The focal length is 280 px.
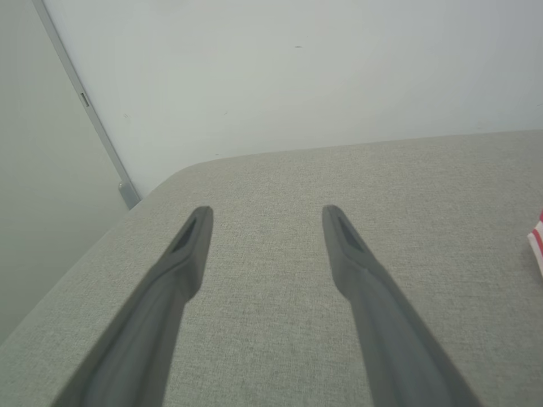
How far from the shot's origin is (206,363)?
212 mm

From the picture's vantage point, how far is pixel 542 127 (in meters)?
0.557

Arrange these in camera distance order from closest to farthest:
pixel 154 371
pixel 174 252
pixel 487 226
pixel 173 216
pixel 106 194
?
pixel 154 371 → pixel 174 252 → pixel 487 226 → pixel 173 216 → pixel 106 194

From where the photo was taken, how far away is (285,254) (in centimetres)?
27.9

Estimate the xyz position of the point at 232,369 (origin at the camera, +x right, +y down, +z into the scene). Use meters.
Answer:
(-0.028, 0.121, 0.203)

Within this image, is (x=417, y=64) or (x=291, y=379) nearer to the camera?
(x=291, y=379)

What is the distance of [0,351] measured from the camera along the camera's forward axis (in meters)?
0.283

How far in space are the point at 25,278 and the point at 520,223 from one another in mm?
901

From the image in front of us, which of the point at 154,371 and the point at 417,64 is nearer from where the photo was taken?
the point at 154,371

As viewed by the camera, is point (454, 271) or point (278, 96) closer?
point (454, 271)

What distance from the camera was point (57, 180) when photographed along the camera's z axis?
0.707 metres

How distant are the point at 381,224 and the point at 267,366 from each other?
170mm

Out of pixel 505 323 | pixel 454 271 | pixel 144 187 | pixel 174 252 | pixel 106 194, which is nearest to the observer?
pixel 174 252

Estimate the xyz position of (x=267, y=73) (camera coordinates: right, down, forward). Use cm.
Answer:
(-0.8, -30.5, 63.7)

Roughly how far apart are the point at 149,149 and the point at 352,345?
2.715 feet

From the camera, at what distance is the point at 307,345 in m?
0.204

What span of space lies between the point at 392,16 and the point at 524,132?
32.3cm

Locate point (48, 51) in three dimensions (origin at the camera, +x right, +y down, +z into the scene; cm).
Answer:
(-55.8, -38.2, 66.8)

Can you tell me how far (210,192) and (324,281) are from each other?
25.6 centimetres

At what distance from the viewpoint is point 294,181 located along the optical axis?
0.400m

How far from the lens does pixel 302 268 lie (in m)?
0.260

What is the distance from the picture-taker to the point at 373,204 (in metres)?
0.314

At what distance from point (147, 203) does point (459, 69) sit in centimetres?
65.8
